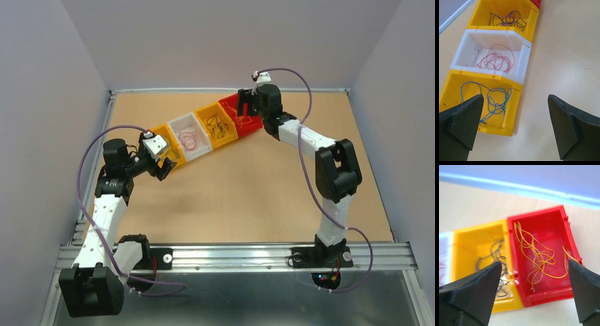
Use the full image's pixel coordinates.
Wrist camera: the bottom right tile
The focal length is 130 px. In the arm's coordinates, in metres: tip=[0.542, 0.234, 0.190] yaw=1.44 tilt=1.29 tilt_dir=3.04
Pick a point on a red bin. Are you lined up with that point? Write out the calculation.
Red bin: at (544, 295)
Where the gripper would land if it went straight down: (545, 283)
Offset right in the image: about -0.001 m
Offset up in the image: about -0.026 m
Image right, in the arm's axes = (cos(yaw), sin(yaw)) = (cos(1.44), sin(1.44)) = (0.130, 0.991)
Image up, in the arm's axes = (-sin(yaw), cos(yaw)) = (-0.991, 0.130)
Move = offset right * image right + offset up * image up = -0.001 * (0.130, 0.991) + (-0.026) * (-0.991, 0.130) = (0.026, -0.004) m
Goal = tip + move = (0.542, 0.234) + (0.026, -0.004) = (0.568, 0.230) m
Length of the move = sqrt(0.026^2 + (-0.004)^2) = 0.026 m
Lined up (within 0.02 m)? 0.026 >= 0.02, so no
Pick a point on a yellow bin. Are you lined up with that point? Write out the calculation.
Yellow bin: at (465, 244)
Where the gripper would land if it went straight down: (545, 283)
Offset right in the image: about -0.174 m
Offset up in the image: about 0.084 m
Image right, in the arm's axes = (cos(yaw), sin(yaw)) = (cos(1.44), sin(1.44)) = (0.130, 0.991)
Image up, in the arm's axes = (-sin(yaw), cos(yaw)) = (-0.991, 0.130)
Move = offset right * image right + offset up * image up = -0.174 * (0.130, 0.991) + 0.084 * (-0.991, 0.130) = (-0.106, -0.162) m
Goal = tip + move = (0.542, 0.234) + (-0.106, -0.162) = (0.436, 0.072) m
Length of the move = sqrt((-0.106)^2 + (-0.162)^2) = 0.194 m
Lined up (within 0.02 m)? 0.194 >= 0.02, so no
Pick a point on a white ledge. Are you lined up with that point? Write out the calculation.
White ledge: at (542, 193)
Where the gripper would land if it went straight down: (545, 283)
Offset right in the image: about -0.001 m
Offset up in the image: about 0.251 m
Image right, in the arm's axes = (cos(yaw), sin(yaw)) = (cos(1.44), sin(1.44)) = (0.130, 0.991)
Image up, in the arm's axes = (-sin(yaw), cos(yaw)) = (-0.991, 0.130)
Move = offset right * image right + offset up * image up = -0.001 * (0.130, 0.991) + 0.251 * (-0.991, 0.130) = (-0.249, 0.032) m
Goal = tip + move = (0.542, 0.234) + (-0.249, 0.032) = (0.293, 0.266) m
Length of the move = sqrt((-0.249)^2 + 0.032^2) = 0.251 m
Lined up (within 0.02 m)? 0.251 >= 0.02, so no
